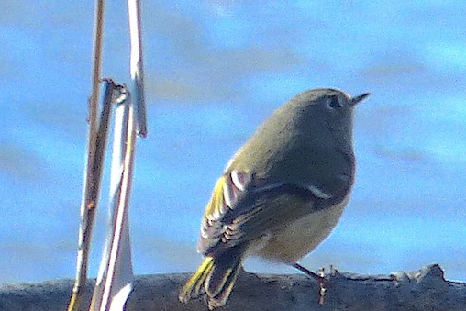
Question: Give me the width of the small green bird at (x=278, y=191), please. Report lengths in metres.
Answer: 0.043 m.

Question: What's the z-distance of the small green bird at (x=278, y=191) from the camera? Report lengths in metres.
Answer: 0.604 m.

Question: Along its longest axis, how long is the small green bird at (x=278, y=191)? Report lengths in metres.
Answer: 0.096 m.

